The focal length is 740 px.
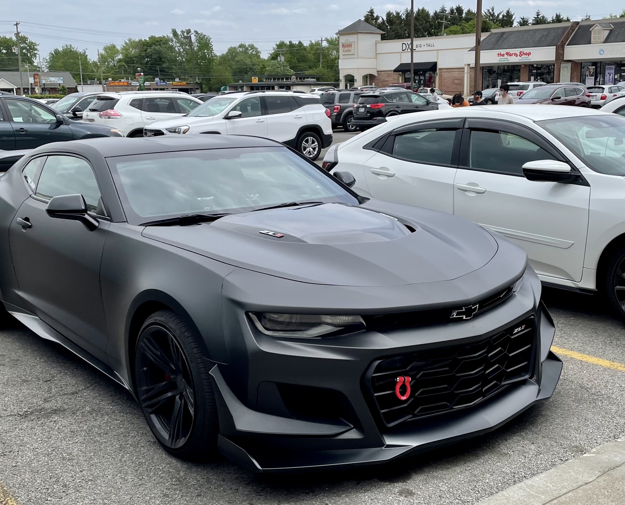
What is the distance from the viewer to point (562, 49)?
62092 mm

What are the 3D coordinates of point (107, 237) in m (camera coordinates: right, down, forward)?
(-1.07, -0.08, 3.86)

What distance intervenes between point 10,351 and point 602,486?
3.82 metres

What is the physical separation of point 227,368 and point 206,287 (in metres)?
0.37

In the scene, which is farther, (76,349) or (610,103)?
(610,103)

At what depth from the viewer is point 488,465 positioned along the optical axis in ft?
10.7

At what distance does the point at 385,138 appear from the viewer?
6.98 m

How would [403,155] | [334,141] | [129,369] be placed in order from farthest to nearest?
[334,141] > [403,155] > [129,369]

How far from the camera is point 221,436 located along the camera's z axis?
3072 millimetres

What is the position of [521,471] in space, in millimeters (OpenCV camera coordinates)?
(908, 951, 3210)

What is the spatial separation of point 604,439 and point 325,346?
1535 millimetres

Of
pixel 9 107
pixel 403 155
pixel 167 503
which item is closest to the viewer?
pixel 167 503

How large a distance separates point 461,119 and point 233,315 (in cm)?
394

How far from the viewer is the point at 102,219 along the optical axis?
13.1 feet

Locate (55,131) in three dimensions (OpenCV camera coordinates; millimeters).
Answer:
(-5119, -2410, 14668)

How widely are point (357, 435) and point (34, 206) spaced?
2.82m

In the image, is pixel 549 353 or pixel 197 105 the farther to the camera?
pixel 197 105

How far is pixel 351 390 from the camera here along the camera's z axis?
2.94m

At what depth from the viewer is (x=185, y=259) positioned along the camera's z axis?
10.9ft

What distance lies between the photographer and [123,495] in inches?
123

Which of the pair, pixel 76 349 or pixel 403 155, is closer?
pixel 76 349

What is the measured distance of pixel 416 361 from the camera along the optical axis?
9.98 feet

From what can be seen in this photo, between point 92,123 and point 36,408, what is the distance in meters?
13.2
